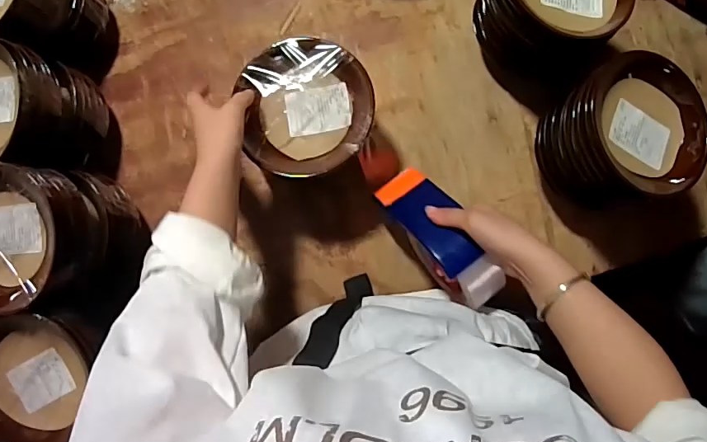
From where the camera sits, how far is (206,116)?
1.477 feet

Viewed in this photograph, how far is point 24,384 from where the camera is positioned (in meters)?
0.419

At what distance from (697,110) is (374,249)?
1.340 ft

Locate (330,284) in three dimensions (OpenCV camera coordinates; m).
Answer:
(-0.028, 0.078, 0.622)

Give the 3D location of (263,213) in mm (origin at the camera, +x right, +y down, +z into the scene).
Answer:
(-112, -9, 629)

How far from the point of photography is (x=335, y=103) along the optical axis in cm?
52.8

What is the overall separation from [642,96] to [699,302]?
1.380 ft

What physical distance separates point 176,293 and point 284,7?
0.443 m

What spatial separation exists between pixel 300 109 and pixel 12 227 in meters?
0.329

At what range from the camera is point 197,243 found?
366 millimetres

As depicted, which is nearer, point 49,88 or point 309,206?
point 49,88

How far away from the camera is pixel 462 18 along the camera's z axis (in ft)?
2.049

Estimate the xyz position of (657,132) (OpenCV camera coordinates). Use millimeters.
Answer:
(317, -91, 452)

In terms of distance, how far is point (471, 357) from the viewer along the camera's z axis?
1.128ft

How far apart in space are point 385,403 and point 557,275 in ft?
0.713

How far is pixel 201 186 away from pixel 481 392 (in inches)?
10.92

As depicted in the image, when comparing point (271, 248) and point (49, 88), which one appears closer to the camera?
point (49, 88)

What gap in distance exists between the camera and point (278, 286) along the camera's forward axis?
2.058ft

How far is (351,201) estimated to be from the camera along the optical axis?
2.040 ft

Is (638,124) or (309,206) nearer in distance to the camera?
(638,124)

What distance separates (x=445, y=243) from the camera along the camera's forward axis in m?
0.503
